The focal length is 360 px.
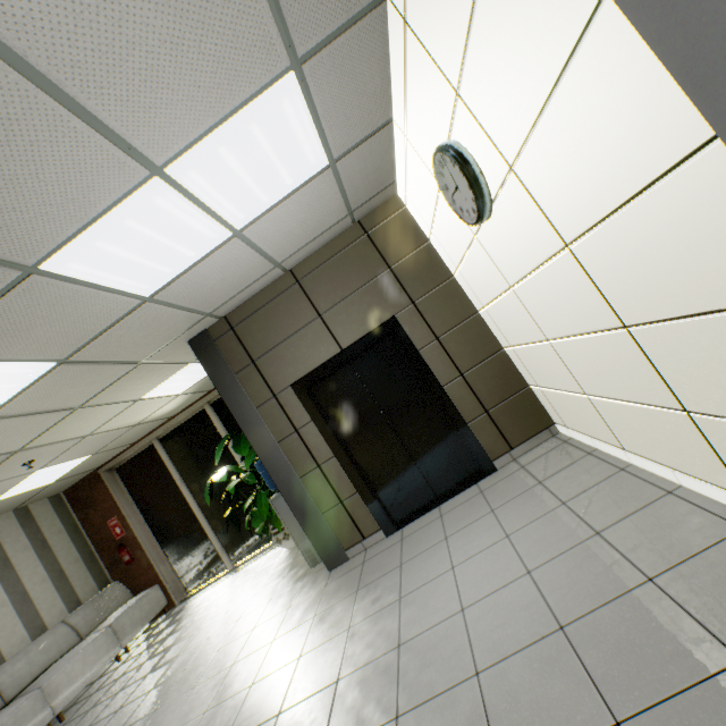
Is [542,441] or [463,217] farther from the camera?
[542,441]

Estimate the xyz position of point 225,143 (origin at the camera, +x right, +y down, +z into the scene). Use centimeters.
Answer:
(-84, -134, 222)

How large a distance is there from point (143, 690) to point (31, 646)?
3.06 meters

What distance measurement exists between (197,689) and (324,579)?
1524mm

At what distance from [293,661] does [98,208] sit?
143 inches

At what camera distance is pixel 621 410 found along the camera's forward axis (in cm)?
241

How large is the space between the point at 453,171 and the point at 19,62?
7.01 feet

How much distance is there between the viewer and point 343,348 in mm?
4324

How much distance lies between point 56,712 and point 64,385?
16.4 ft

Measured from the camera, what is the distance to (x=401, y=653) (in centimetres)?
237

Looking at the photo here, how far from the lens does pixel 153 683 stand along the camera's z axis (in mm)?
4402

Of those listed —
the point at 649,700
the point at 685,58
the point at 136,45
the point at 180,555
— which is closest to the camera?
the point at 685,58

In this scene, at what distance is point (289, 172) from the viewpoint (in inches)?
111

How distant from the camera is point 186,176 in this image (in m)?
2.27

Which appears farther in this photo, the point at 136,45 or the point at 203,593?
the point at 203,593

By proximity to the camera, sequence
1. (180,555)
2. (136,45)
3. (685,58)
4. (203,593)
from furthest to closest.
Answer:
(180,555) > (203,593) > (136,45) > (685,58)

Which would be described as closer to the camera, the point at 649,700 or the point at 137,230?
the point at 649,700

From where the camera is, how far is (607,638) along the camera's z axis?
1669 millimetres

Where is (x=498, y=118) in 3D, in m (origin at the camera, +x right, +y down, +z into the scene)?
(0.65, -1.17, 1.74)

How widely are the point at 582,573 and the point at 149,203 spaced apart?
343 cm

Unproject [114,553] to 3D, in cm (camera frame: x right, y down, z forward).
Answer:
(-522, 399, 762)

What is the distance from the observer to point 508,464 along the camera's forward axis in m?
4.05

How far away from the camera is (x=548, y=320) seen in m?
2.60
